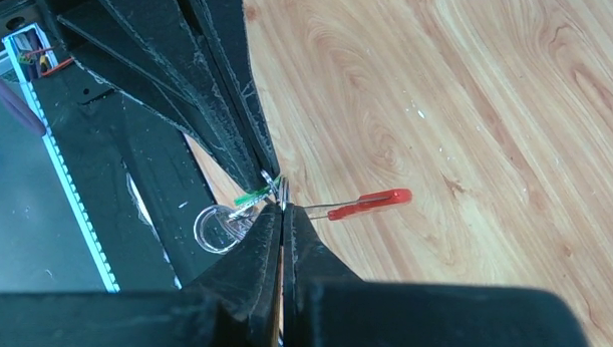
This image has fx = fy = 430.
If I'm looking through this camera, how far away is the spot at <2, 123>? Looks like 424 mm.
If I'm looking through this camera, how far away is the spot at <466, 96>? Looks like 413 mm.
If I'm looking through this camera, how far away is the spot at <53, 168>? Looks like 417 mm.
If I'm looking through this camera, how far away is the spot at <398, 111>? Looks like 414 mm.
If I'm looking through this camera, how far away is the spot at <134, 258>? Looks like 403 mm.
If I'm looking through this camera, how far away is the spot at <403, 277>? Looks like 397 mm.
